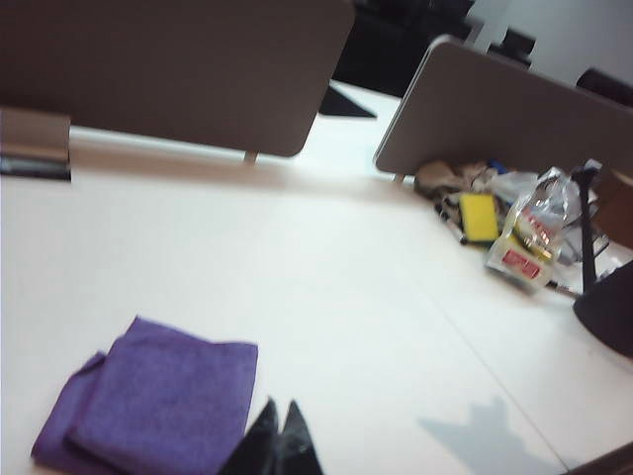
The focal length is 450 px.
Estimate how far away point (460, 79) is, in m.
0.966
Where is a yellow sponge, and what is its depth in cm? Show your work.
Location: (478, 213)
Opposite edges: (475, 194), (482, 241)
Span in the image = sqrt((482 - 475)**2 + (241 - 194)**2) = 48 px
Actual span ~ 10.6 cm
Depth = focal length * actual span / span in the image = 450 * 10.6 / 48 = 99.4 cm
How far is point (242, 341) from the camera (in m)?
0.491
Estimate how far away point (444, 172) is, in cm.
106.4
